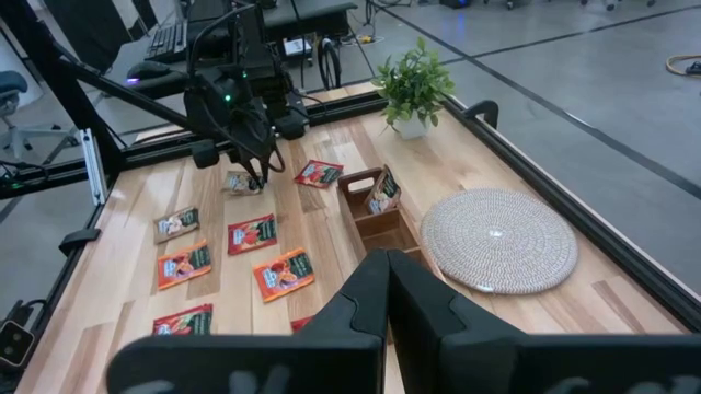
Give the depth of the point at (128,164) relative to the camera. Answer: 75.9 centimeters
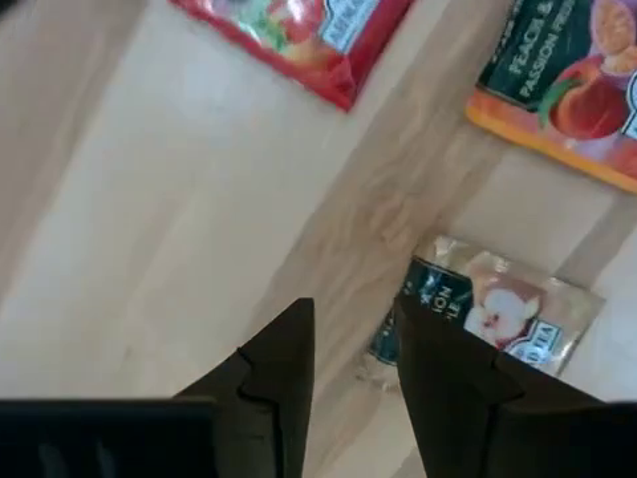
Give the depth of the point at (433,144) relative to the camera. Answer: 15.4 centimeters
